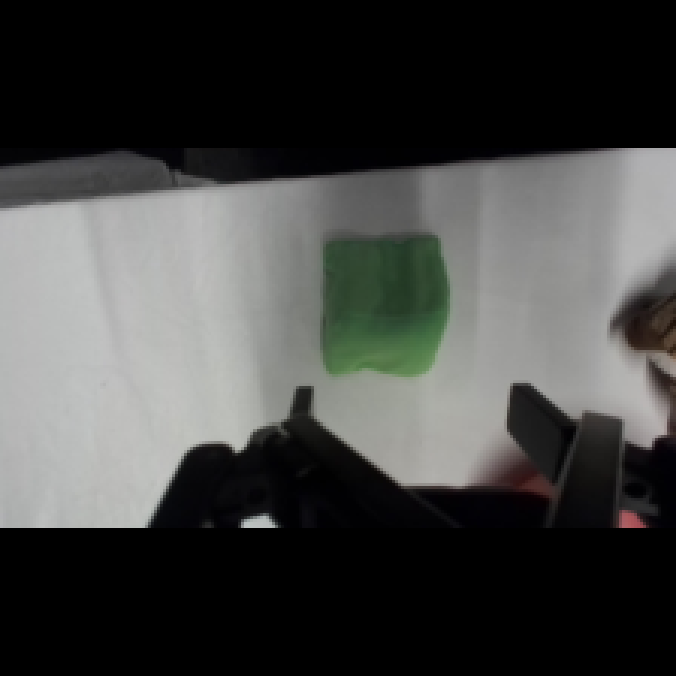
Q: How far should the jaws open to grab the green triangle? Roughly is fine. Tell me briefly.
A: About 0.08 meters, judging by the image.
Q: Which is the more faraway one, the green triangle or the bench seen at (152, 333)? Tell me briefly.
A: My answer is the bench.
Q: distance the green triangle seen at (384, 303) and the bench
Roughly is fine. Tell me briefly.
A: 0.17 meters or so.
